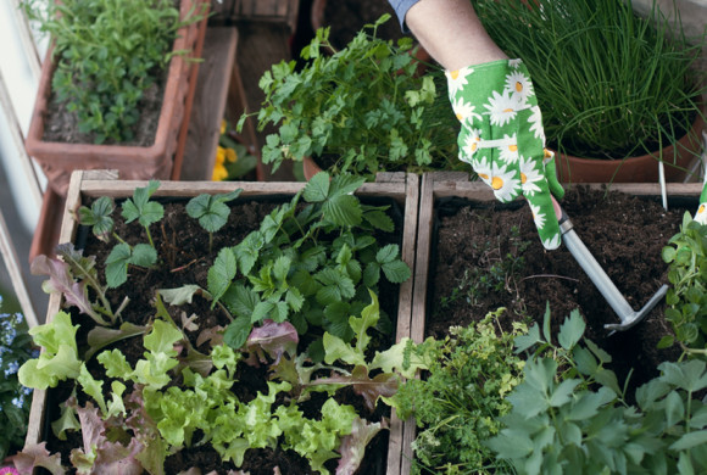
How far should the jaws open to grab the gardening glove at pixel <507, 138>? about 0.09 metres
